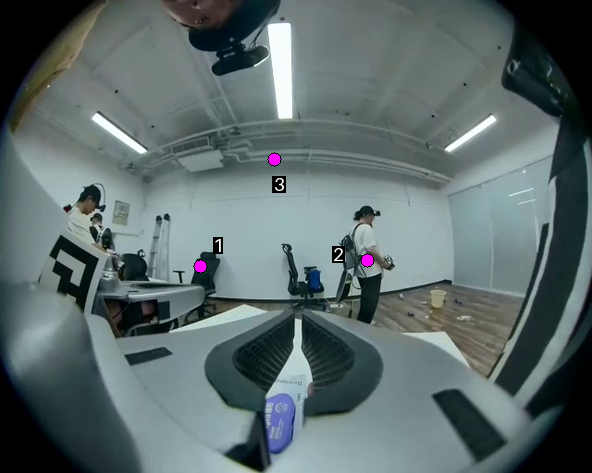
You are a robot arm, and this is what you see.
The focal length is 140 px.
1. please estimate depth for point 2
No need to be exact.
around 1.5 m
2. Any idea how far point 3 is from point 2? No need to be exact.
around 2.2 m
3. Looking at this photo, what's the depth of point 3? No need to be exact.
around 2.3 m
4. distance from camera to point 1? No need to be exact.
around 2.1 m
